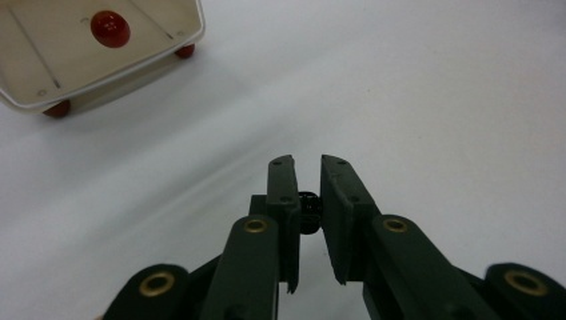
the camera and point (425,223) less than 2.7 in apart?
no

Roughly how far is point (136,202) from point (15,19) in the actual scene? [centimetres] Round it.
I get 19 cm.

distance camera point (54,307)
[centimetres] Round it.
Roughly 13 cm.

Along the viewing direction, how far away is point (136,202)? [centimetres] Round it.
Maybe 16 cm.

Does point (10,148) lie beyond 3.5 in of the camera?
yes

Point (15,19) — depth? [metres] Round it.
Roughly 0.22 m.

